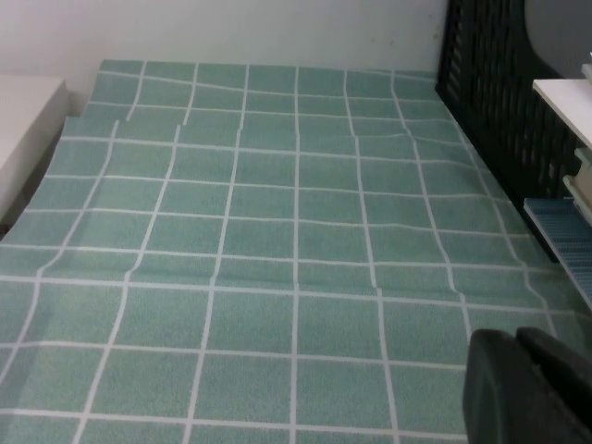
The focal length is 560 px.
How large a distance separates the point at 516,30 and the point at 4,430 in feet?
1.34

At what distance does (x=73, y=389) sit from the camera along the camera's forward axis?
28.2cm

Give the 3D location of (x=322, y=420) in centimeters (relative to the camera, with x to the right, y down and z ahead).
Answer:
(1.1, 9.4, 27.5)

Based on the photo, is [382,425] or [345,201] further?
[345,201]

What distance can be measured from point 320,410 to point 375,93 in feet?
1.25

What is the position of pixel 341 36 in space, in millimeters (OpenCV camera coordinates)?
(44, -198, 585)

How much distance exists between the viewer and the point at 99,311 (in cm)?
32.2

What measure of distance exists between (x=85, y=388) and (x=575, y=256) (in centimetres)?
25.8

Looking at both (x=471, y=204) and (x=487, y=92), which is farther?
(x=487, y=92)

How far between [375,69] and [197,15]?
0.19 metres

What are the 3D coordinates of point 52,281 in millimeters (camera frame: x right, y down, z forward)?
(-147, 32, 338)

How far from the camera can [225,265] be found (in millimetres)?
358

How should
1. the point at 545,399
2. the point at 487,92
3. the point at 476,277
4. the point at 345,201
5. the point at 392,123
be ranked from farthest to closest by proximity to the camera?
the point at 392,123
the point at 487,92
the point at 345,201
the point at 476,277
the point at 545,399

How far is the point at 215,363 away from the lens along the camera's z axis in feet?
0.98

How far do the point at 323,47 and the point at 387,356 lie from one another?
38.5 cm

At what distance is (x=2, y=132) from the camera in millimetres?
469

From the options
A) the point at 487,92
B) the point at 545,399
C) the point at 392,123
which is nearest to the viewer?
the point at 545,399

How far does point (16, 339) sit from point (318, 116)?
1.079ft

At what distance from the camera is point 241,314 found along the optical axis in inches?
12.78

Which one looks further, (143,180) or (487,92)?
(487,92)

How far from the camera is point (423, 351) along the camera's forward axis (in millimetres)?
310

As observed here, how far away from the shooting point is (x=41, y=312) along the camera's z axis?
1.050 feet

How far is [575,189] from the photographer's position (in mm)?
310
